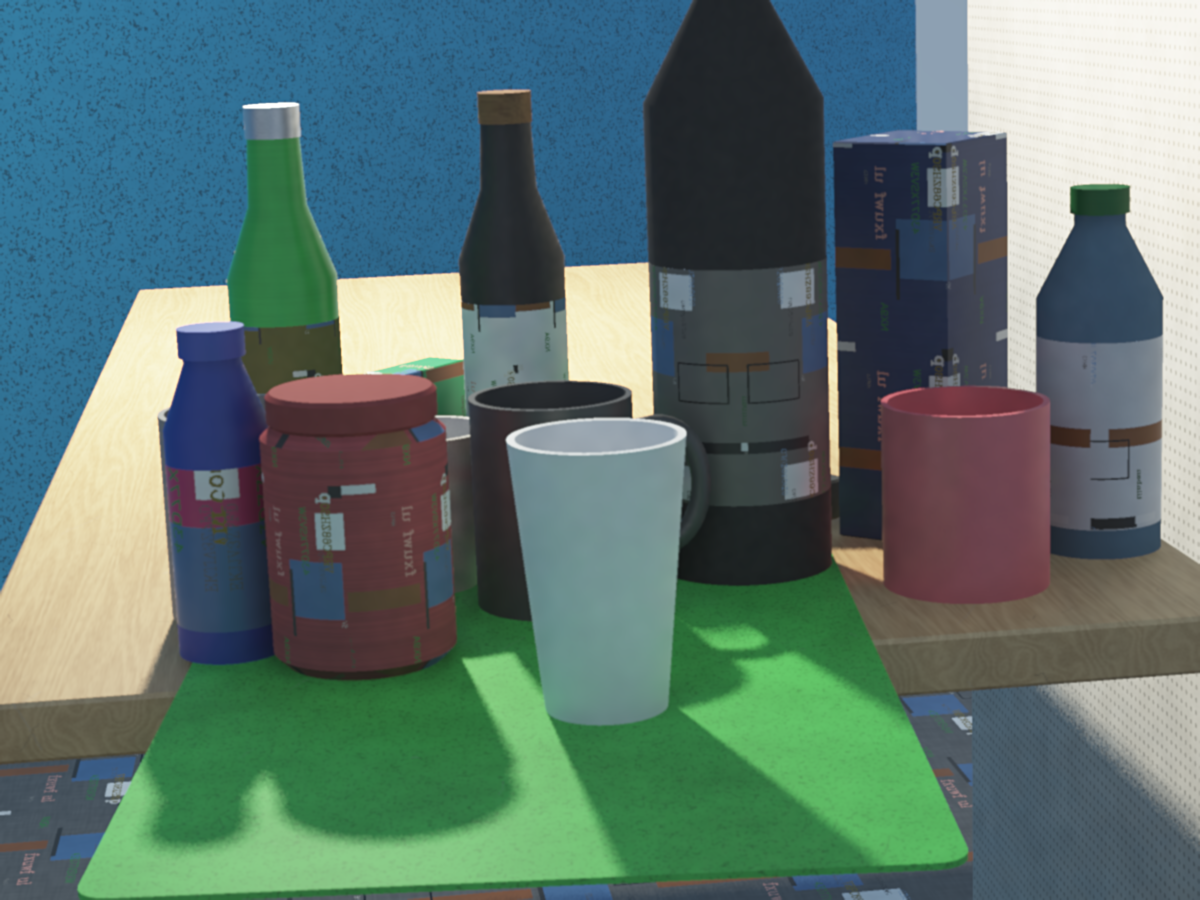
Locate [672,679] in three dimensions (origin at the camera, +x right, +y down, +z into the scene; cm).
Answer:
(3.1, 9.8, 101.7)

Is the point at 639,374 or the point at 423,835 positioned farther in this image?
the point at 639,374

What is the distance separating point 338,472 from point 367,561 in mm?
41

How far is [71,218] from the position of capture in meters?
4.090

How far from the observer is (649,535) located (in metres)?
0.943

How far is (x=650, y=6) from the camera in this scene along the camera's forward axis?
5.299m

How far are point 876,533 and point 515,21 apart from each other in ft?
12.557

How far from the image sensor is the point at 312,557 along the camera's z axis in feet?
3.341

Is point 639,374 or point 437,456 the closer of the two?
point 437,456

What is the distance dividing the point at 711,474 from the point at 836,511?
15.4cm

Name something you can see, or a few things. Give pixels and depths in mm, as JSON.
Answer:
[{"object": "bottle", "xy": [217, 500], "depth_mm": 1048}, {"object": "box", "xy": [913, 286], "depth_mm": 1209}]

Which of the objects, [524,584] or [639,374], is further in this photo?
[639,374]

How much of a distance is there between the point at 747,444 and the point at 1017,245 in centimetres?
119.0

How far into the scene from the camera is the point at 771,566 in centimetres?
116.0

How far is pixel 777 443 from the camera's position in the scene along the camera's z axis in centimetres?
114.9

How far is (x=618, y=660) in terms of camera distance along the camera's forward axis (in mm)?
952

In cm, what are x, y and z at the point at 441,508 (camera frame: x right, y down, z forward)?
(-6.9, 2.6, 103.8)

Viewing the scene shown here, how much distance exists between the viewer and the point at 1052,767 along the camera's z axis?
2267mm
